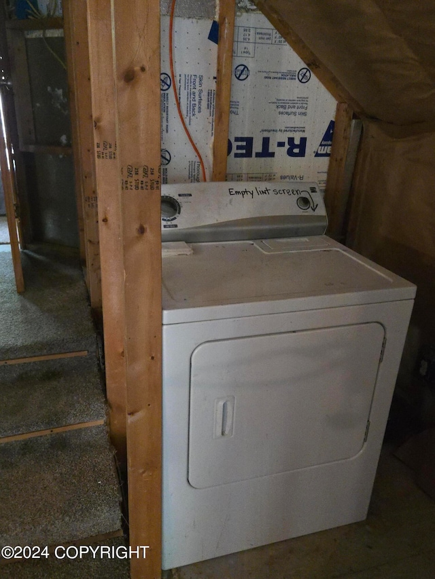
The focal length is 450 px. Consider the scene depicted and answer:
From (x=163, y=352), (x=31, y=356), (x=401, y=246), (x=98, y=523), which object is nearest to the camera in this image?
(x=163, y=352)

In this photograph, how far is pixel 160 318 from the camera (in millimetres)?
1101

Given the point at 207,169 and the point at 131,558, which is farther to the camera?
the point at 207,169

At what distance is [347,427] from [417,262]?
2.87ft

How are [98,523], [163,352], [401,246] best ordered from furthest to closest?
[401,246] → [98,523] → [163,352]

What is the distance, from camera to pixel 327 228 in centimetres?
241

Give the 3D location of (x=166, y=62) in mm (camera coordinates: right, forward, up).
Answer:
(-213, 1872, 946)

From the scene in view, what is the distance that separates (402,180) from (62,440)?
1.78 m

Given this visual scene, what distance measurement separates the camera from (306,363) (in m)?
1.34

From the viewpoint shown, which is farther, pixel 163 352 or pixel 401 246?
pixel 401 246

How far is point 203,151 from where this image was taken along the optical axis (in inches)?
81.0

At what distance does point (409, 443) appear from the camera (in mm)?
1967

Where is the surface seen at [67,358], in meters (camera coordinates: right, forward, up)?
(-0.60, 1.81, -0.28)

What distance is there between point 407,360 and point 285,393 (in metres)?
1.02

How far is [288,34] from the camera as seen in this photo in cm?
198

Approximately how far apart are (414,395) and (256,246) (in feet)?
3.57

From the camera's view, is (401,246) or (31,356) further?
(401,246)

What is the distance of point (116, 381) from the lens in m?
1.56

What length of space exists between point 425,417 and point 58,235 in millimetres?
2128

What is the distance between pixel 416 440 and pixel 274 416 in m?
0.92

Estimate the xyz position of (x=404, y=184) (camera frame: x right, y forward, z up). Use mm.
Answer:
(839, 2025, 474)

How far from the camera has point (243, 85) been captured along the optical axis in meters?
2.01

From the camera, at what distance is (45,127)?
7.77 feet
